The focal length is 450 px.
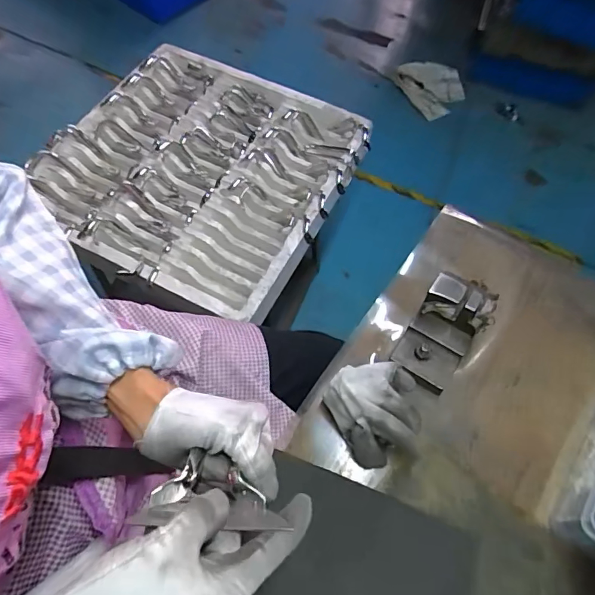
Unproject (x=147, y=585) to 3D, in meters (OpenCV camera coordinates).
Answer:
(-0.073, 0.141, 0.221)

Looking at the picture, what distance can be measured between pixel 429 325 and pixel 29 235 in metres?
0.383

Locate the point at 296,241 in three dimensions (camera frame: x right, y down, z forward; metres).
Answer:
(-0.002, -0.104, 0.840)

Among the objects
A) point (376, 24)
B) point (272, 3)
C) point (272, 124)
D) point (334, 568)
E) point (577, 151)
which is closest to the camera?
point (334, 568)

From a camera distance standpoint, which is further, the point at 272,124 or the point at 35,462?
the point at 272,124

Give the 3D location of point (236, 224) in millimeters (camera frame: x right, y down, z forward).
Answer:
(-120, -142, 884)

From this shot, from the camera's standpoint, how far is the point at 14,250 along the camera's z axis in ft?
1.096

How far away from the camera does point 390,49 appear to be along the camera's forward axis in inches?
82.97

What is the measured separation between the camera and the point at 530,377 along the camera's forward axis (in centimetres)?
48.4

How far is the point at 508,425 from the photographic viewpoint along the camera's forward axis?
1.504 ft

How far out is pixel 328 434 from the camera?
18.04 inches

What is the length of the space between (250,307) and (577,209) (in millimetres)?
1814

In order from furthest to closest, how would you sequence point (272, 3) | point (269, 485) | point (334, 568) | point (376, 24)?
1. point (376, 24)
2. point (272, 3)
3. point (334, 568)
4. point (269, 485)

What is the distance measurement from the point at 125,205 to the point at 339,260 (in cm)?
80.0

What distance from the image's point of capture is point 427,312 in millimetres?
476

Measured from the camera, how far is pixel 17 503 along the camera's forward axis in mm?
243

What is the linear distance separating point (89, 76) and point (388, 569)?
7.472 feet

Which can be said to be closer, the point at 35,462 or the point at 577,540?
the point at 35,462

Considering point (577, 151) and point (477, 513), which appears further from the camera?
point (577, 151)

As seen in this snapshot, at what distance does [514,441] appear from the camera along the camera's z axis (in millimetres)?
450

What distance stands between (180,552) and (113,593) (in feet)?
0.113

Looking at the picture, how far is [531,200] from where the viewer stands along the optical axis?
203.9cm

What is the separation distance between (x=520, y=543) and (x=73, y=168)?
0.978 meters
